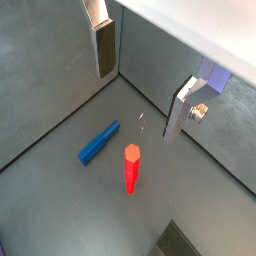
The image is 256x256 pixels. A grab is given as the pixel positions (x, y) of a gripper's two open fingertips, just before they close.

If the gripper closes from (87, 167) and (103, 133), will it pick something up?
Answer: No

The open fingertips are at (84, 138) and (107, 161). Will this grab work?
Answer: Yes

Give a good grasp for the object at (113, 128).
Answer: [[88, 136], [103, 164]]

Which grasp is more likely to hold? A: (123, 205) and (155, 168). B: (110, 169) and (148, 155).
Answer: B

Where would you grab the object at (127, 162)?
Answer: [[117, 165], [146, 168]]

